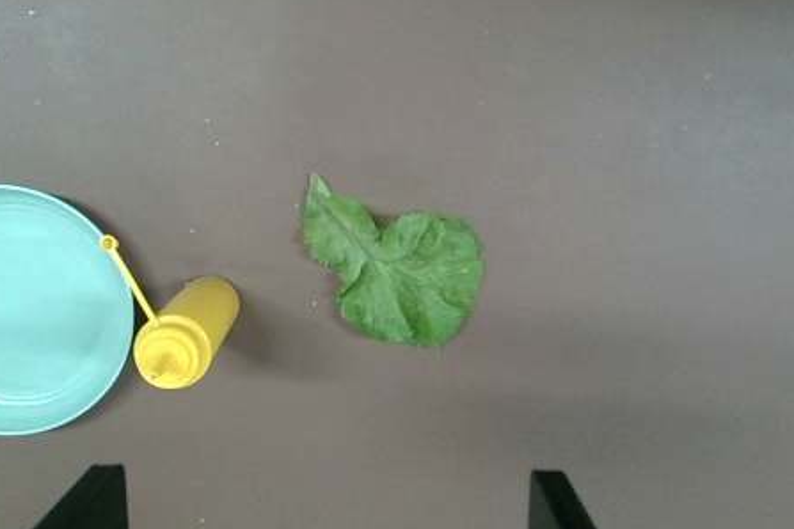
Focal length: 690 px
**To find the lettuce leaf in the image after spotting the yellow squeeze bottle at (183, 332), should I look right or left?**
Right.

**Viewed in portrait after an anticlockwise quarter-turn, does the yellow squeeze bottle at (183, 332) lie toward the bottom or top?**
Bottom.

